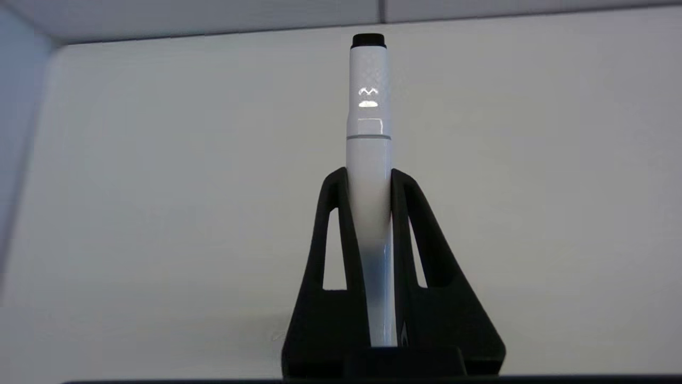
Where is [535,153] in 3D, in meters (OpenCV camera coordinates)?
(0.188, -0.042, 0.338)

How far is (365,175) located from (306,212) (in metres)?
0.26

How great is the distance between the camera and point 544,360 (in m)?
0.30

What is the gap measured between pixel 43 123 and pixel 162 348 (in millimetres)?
309

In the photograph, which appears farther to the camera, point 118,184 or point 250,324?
point 118,184

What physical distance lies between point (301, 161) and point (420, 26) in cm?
20.4

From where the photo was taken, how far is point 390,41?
38.5 cm

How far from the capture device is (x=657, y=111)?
33.5cm

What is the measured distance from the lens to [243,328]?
329 mm

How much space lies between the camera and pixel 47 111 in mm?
413

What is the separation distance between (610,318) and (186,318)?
1.285 feet

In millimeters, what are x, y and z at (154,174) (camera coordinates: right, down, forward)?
(-212, -25, 378)

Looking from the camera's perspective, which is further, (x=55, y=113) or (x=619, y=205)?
(x=55, y=113)

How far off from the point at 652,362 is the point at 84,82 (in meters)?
0.65

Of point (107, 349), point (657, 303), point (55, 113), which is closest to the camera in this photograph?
point (657, 303)

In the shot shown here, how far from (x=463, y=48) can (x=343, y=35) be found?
5.31 inches

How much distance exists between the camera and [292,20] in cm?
38.7

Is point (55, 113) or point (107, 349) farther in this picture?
point (55, 113)

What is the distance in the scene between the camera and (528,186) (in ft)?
1.09

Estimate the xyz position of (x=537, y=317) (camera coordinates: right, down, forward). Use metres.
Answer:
(0.171, 0.107, 0.304)

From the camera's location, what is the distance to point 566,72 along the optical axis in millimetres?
355

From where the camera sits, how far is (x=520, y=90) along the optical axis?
0.36 metres

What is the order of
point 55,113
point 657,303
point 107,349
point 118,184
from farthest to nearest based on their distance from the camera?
point 55,113, point 118,184, point 107,349, point 657,303
